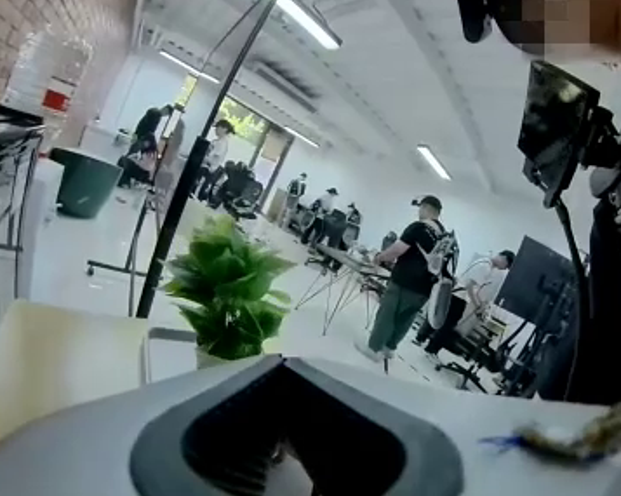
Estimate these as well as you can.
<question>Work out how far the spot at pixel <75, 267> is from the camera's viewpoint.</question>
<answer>The camera is 151.1 cm from the spot at pixel <75, 267>.</answer>
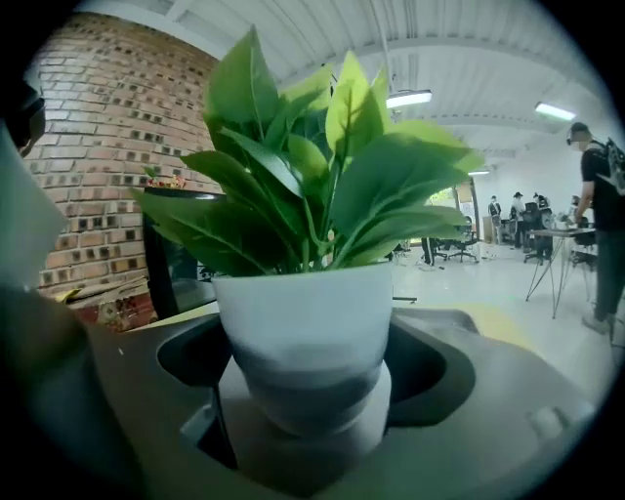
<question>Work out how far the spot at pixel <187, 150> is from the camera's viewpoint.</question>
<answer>The camera is 61.2 cm from the spot at pixel <187, 150>.</answer>
